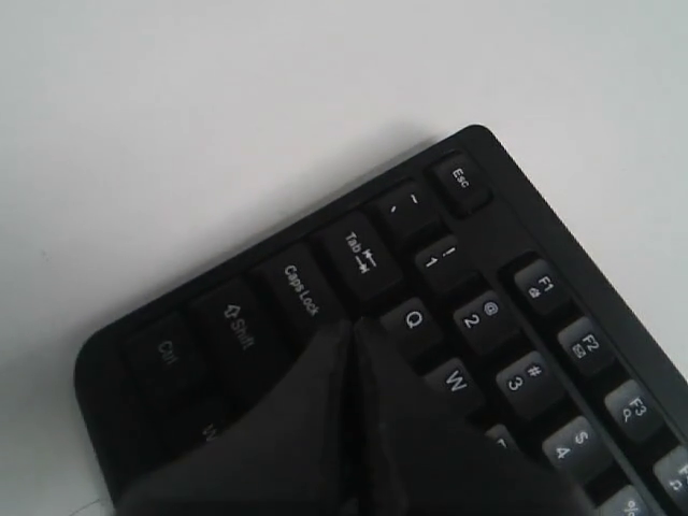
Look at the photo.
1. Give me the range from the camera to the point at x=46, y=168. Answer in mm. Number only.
170
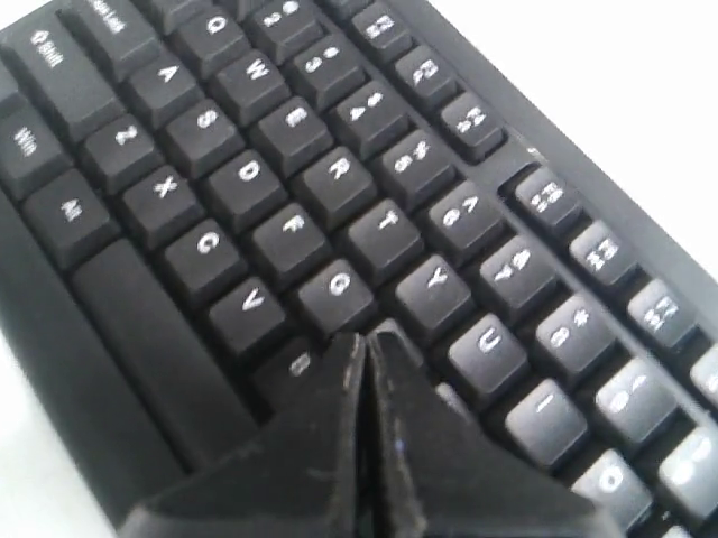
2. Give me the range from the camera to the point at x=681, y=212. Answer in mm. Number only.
167
